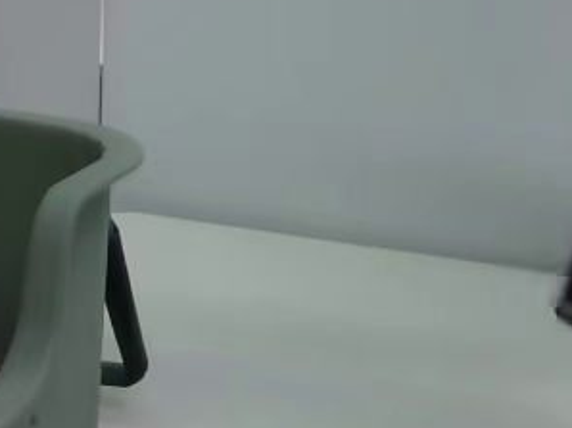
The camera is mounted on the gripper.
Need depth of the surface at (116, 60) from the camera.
It's 36.0 in away.
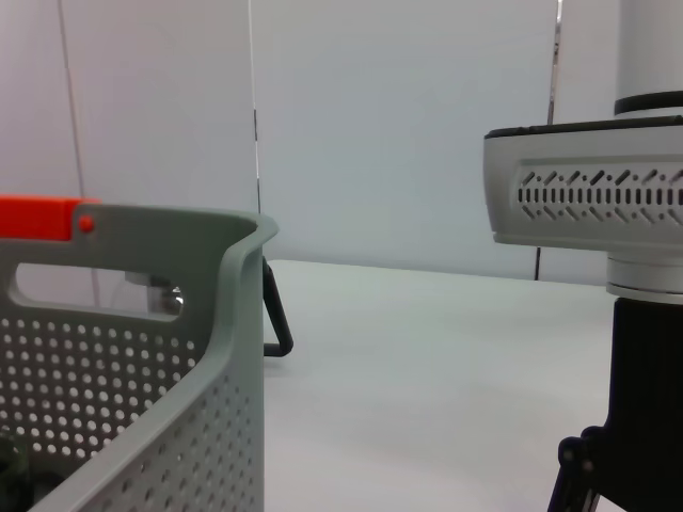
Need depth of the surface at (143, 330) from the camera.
It's 14.2 in away.
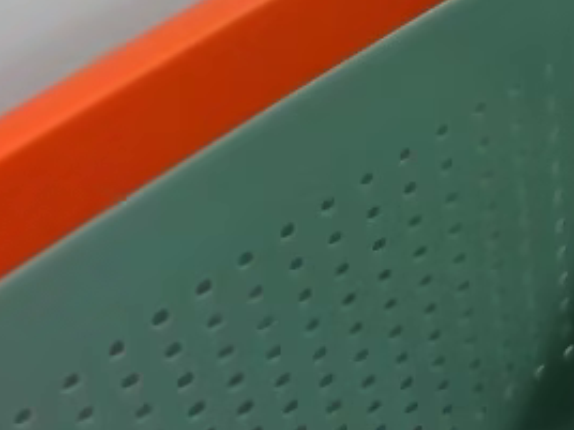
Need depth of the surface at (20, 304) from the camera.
It's 8.4 in away.
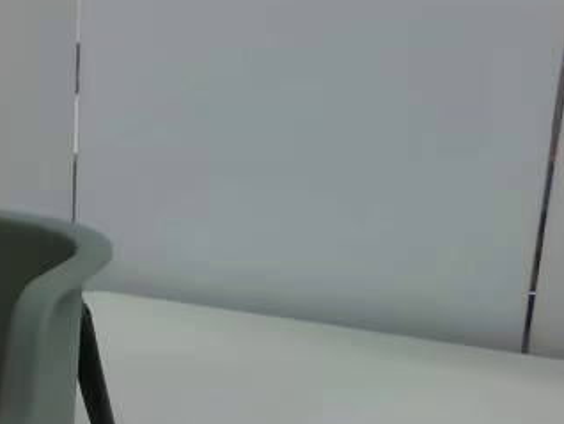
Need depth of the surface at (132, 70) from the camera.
It's 35.1 in away.
